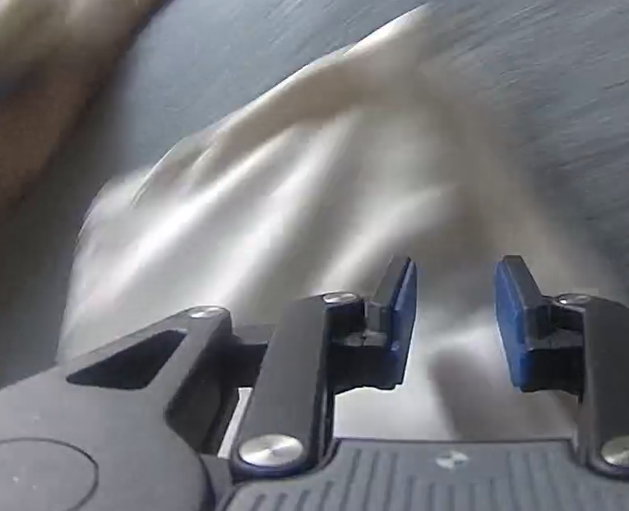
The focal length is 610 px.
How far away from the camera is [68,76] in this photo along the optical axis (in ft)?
1.714

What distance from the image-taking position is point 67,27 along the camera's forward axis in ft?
1.641

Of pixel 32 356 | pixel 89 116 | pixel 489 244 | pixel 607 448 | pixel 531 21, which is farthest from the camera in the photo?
pixel 89 116

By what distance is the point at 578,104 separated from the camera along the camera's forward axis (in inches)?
8.09

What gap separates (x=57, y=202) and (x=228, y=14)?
0.223 meters

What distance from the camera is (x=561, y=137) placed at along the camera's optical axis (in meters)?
0.205

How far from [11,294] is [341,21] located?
0.379 meters

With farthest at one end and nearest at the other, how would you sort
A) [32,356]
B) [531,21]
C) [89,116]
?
[89,116], [32,356], [531,21]

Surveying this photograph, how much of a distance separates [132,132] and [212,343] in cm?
40.8

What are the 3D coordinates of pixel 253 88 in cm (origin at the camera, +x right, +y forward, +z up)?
(-3.9, 36.4, 9.9)

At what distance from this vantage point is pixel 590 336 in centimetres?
8.0

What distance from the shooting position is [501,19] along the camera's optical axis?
0.249 meters

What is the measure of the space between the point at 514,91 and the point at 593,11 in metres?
0.048

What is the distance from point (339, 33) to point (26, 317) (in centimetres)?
33.4

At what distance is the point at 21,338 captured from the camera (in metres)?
0.453

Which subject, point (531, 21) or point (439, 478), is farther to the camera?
point (531, 21)

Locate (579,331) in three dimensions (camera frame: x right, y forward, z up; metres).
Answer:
(0.041, 0.092, -0.013)

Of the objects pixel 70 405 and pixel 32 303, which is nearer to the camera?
pixel 70 405

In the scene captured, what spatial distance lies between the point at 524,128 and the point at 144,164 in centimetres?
28.3

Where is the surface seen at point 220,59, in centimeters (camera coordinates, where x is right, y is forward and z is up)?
(-6.9, 41.6, 13.3)

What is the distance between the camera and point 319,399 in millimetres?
73

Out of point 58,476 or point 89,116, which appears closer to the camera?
point 58,476

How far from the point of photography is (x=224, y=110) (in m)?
0.376
